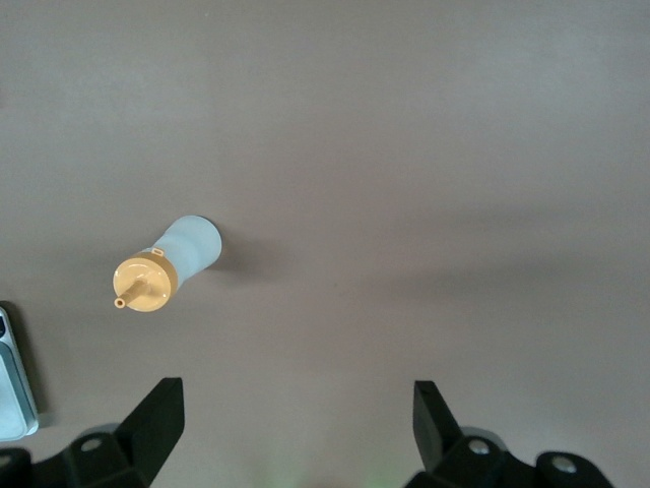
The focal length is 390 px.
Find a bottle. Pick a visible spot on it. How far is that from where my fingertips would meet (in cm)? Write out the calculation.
Where the fingertips would meet: at (301, 388), depth ≈ 16.4 cm
Bottle: at (152, 275), depth ≈ 35.8 cm
Forward = object depth − fingertip depth = 35.8 − 16.4 = 19.4 cm
Right of the fingertips ≈ -14.9 cm
Down from the fingertips ≈ -3.3 cm
Straight-line distance = √(forward² + right² + down²) = √(19.4² + (-14.9)² + (-3.3)²) = 24.7 cm
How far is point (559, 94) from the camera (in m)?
0.47
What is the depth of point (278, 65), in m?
0.46
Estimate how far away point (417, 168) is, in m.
0.49
